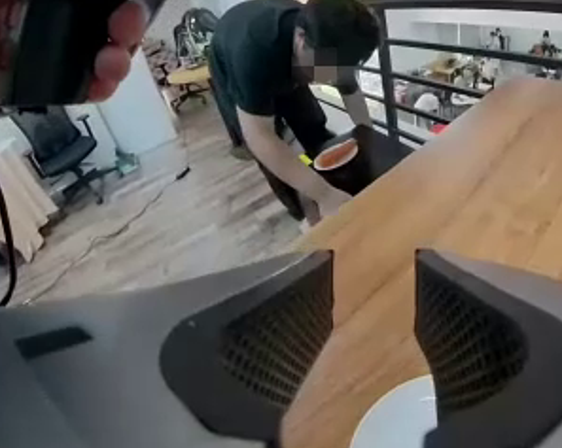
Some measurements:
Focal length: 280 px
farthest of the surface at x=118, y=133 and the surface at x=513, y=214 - The surface at x=118, y=133.
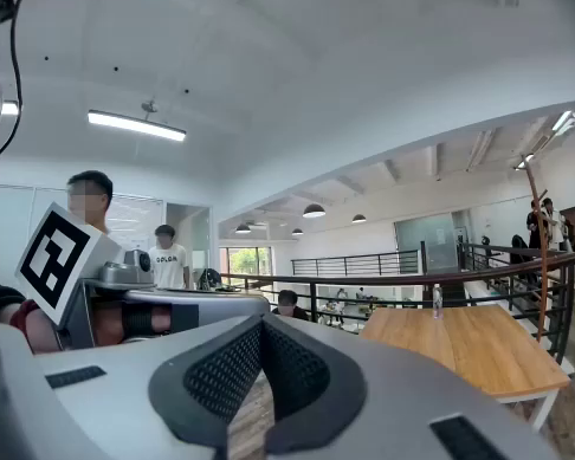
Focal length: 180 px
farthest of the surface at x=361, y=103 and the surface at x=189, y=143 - The surface at x=189, y=143.
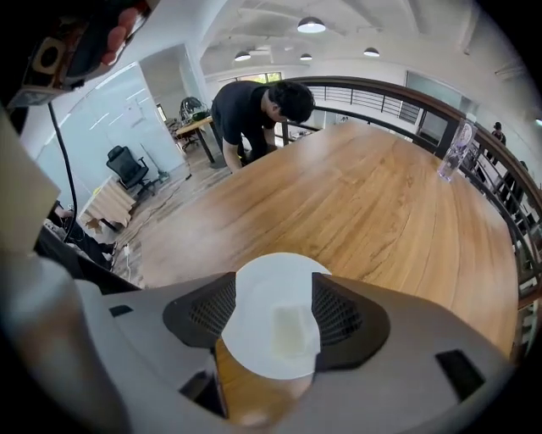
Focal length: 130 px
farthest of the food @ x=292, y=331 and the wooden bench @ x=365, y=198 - The wooden bench.
